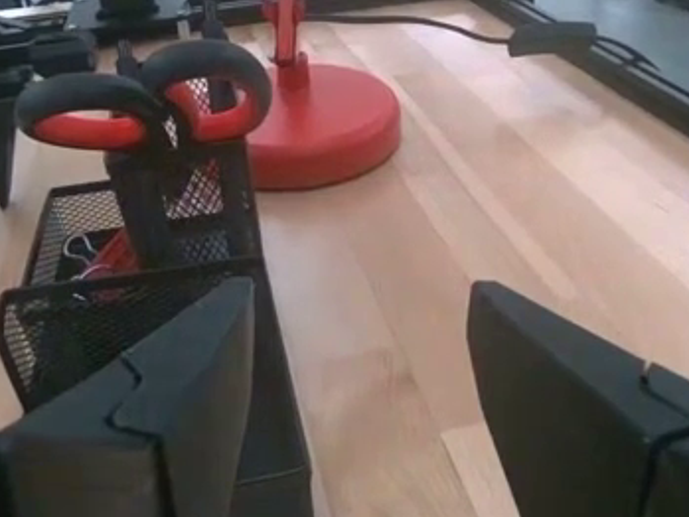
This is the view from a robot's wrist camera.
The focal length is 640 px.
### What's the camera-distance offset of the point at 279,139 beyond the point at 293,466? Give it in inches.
7.7 inches

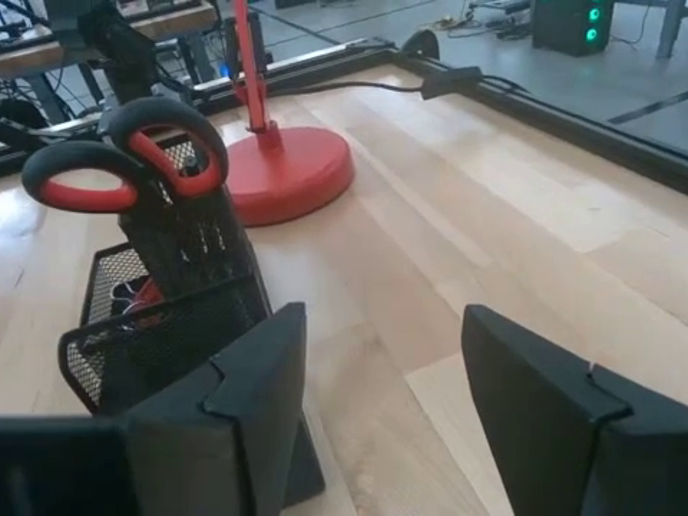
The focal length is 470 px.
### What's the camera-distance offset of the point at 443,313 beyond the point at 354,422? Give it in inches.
1.8 inches

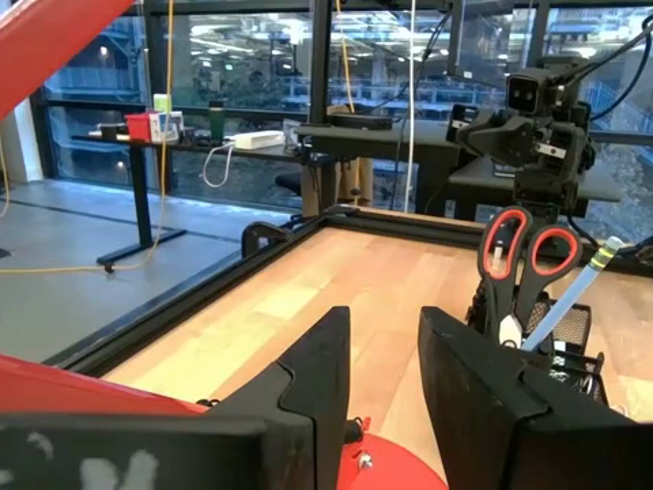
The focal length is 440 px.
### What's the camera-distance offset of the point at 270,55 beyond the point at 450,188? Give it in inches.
98.4 inches

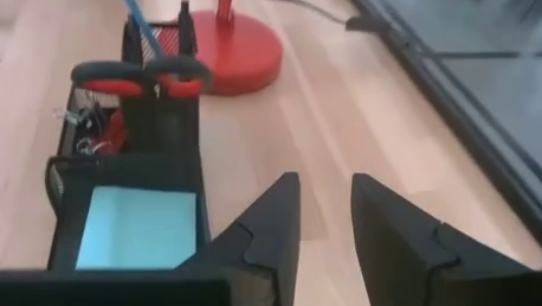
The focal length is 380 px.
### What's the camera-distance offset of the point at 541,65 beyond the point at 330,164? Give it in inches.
71.7 inches

